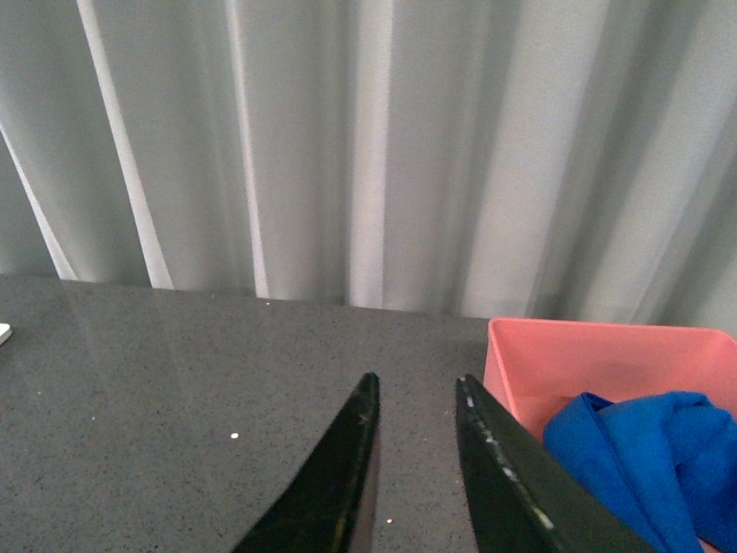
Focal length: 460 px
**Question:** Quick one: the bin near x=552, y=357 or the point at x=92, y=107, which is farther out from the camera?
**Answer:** The point at x=92, y=107

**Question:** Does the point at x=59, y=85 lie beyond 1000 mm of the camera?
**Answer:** No

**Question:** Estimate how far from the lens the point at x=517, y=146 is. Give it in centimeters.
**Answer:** 51.3 cm

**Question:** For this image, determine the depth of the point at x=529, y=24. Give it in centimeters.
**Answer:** 44.9 cm

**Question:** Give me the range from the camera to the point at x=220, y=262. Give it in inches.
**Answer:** 26.8 in

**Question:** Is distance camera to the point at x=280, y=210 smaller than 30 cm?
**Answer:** No

